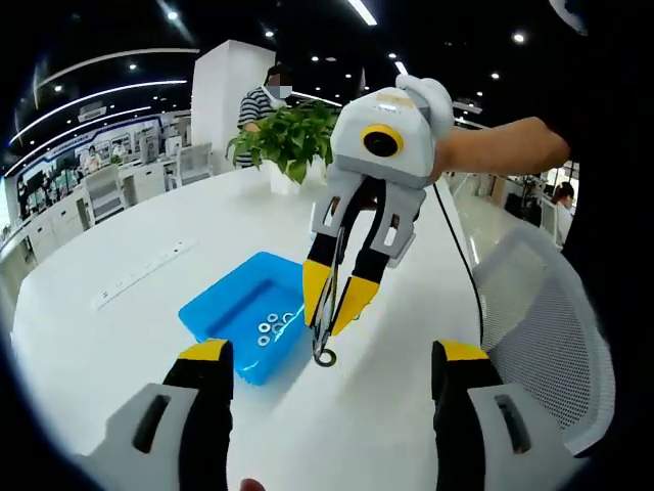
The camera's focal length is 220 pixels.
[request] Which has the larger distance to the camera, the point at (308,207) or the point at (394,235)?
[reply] Probably the point at (308,207).
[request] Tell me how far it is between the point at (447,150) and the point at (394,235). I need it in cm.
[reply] Just about 14.5 centimetres.
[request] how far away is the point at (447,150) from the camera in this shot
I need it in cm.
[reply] The point at (447,150) sits about 20.8 centimetres away.
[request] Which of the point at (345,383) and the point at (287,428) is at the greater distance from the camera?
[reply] The point at (345,383) is the more distant one.
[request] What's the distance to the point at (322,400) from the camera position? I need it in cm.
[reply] Its depth is about 18.2 centimetres.
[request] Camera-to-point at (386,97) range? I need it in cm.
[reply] Looks like 11.3 centimetres.
